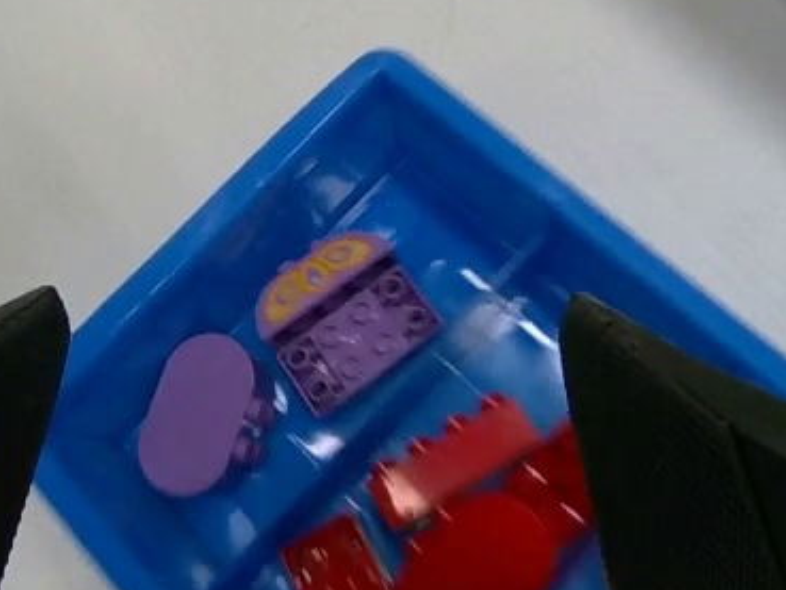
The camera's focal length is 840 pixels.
Prompt: Suppose the picture is reflected across a vertical line. Would the purple studded lego near [341, 314] then sit to the right or left of the red lego near [476, 446]?
Response: Right.

Prompt: To carry something from the red lego near [476, 446] over to the purple studded lego near [341, 314], which direction in the camera image does the arm travel, left or right?
Response: Left.

